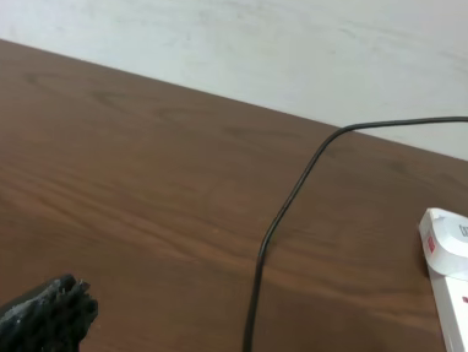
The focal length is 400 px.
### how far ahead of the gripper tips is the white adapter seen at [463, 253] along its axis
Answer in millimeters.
190mm

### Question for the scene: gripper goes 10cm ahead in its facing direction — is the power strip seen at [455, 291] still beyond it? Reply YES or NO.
YES

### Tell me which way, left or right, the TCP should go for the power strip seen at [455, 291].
Right

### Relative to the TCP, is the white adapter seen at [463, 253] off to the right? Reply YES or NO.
YES

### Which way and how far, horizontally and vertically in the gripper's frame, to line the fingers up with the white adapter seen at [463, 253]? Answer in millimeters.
Right: 153mm, then down: 130mm

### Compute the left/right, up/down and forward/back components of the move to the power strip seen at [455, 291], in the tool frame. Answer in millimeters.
Right: 145mm, then down: 157mm, then forward: 176mm

